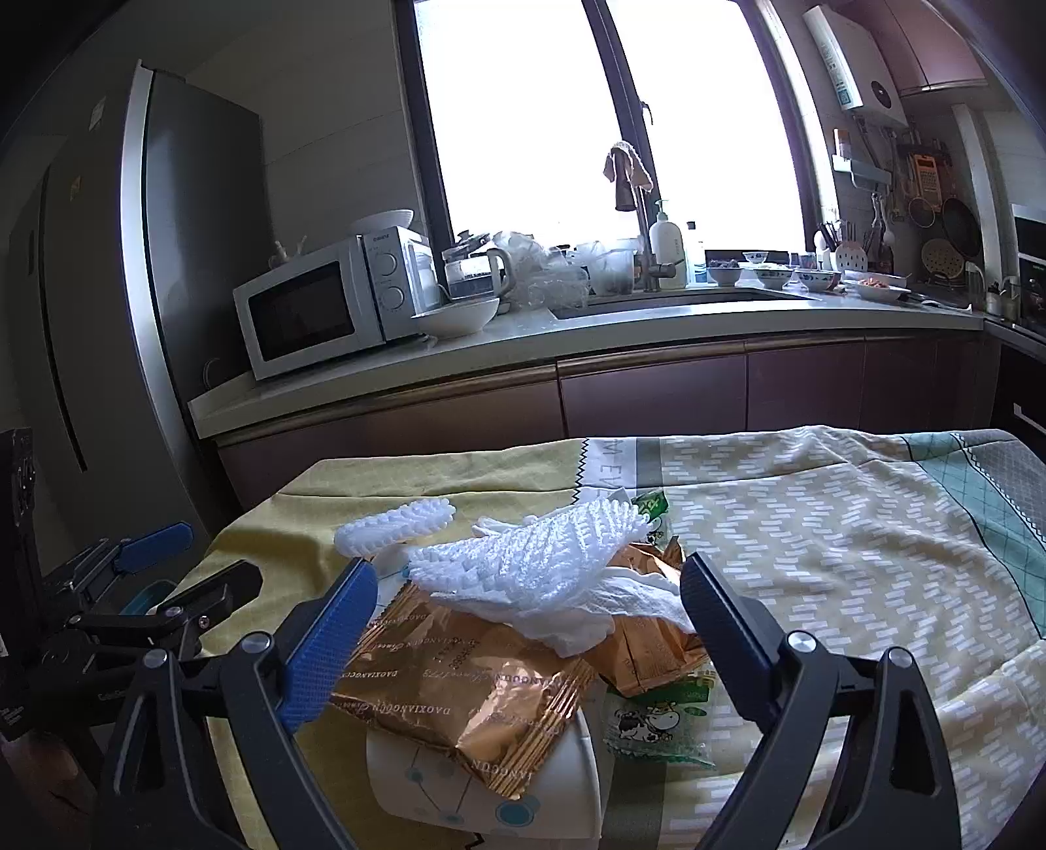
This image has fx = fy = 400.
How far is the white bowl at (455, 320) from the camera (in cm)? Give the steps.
Physical size ≈ 15.8 cm
Edges: (418, 329), (497, 309)
Size in pixels = √((497 − 418)² + (329 − 309)²) = 81 px
Depth = focal length × physical size / size in pixels = 400 × 15.8 / 81 = 78.0 cm
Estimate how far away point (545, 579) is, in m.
0.153
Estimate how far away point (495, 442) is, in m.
0.668
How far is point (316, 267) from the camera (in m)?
0.701
